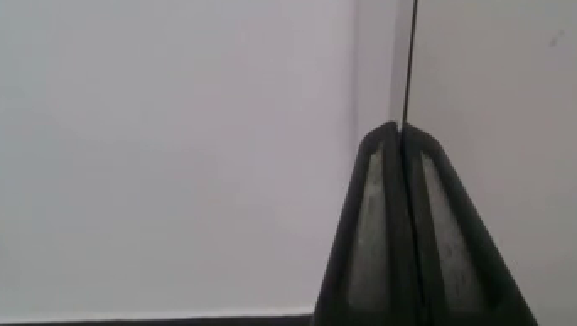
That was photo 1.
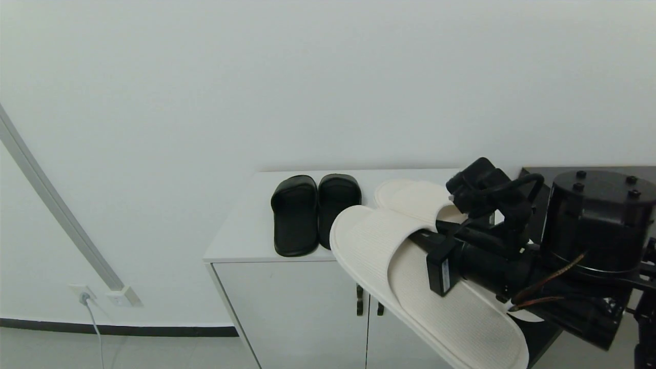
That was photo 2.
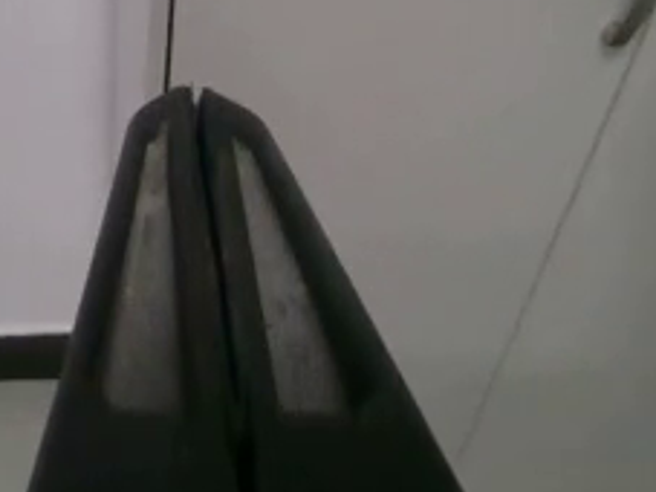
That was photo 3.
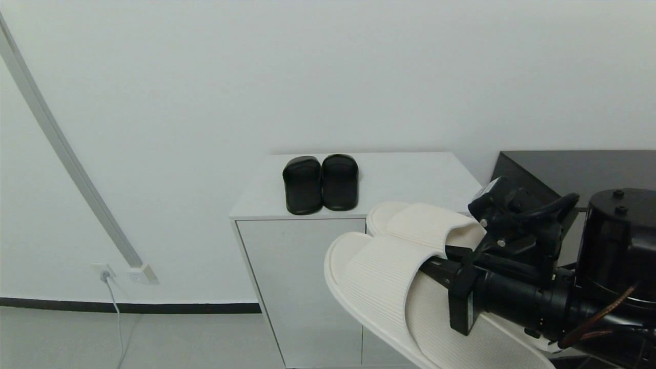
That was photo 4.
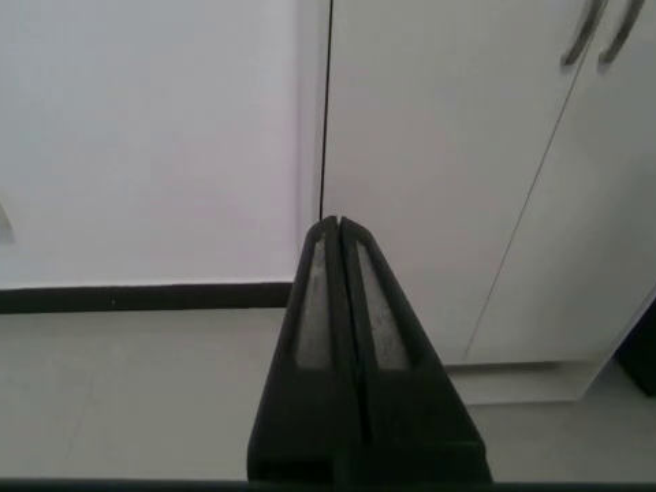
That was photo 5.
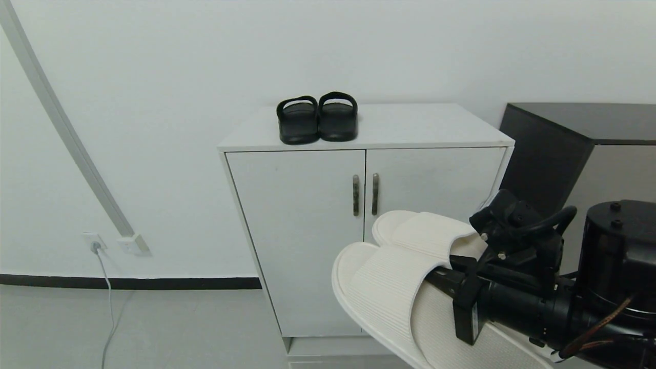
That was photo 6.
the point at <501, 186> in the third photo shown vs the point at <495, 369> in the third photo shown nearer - the point at <501, 186> in the third photo shown
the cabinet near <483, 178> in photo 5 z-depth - 0.50 meters
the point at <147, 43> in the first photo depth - 0.60 meters
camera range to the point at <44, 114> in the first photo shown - 0.66 meters
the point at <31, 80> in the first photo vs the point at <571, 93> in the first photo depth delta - 0.32 meters
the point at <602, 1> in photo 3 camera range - 0.48 meters
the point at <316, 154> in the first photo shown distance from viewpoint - 0.68 meters
